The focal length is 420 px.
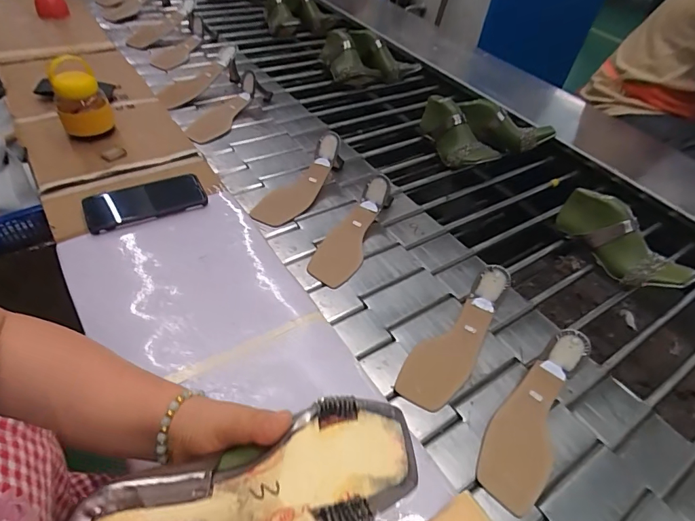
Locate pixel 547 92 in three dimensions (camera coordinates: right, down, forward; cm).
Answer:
(58.2, -48.9, 123.4)

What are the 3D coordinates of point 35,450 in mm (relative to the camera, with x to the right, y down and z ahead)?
(-187, 114, 254)

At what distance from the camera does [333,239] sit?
691 mm

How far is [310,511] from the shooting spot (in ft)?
0.803

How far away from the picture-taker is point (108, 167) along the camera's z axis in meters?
0.691

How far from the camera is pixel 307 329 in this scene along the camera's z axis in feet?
1.730

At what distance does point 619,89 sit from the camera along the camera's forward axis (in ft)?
3.777

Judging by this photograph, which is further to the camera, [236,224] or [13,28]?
[13,28]

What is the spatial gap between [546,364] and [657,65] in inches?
39.09

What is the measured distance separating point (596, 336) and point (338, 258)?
56.9 cm

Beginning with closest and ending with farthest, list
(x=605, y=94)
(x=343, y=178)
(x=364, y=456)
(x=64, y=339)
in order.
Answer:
(x=364, y=456)
(x=64, y=339)
(x=343, y=178)
(x=605, y=94)

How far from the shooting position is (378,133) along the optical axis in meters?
0.991

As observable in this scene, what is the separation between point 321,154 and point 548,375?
509mm

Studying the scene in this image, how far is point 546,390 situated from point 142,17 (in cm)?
139.9

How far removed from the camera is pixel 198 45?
3.697 ft

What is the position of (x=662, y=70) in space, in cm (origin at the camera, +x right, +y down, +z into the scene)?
(80.0, -48.1, 107.6)

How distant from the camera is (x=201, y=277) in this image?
22.11 inches

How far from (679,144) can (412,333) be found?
94.4cm

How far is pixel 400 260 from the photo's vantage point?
678mm

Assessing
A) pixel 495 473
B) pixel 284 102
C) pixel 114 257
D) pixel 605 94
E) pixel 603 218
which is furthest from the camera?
pixel 605 94

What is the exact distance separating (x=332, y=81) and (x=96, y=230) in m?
0.687

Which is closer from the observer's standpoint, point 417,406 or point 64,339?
point 64,339
